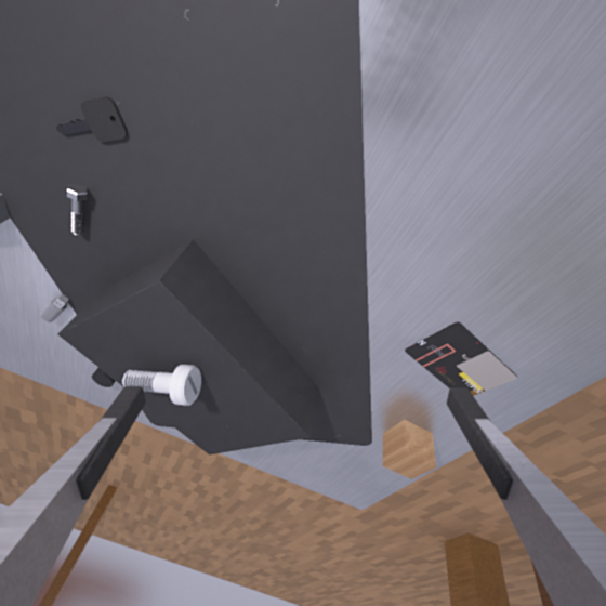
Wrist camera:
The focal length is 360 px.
- How much further from the lens than the key near (99, 120) is the bolt near (172, 383), in metres? Number only.
= 0.037
- Give me the depth of pixel (304, 490). (Unit: metres) Number only.
= 2.136
- How far from the camera would you say the block near (408, 450) is, in metres? Number only.
= 0.355
- How much further from the camera does the card near (460, 359) appear to be than the box near (206, 337), in metres? Number only.
= 0.046
- Is the plug near (54, 308) nearer to the point the photo was taken from than the cap near (102, 379)? Write 1 for yes and 0 for no.
= 1
- is the camera less than 0.3 m away from pixel (298, 205)
Write 1 for yes and 0 for no.
= 1
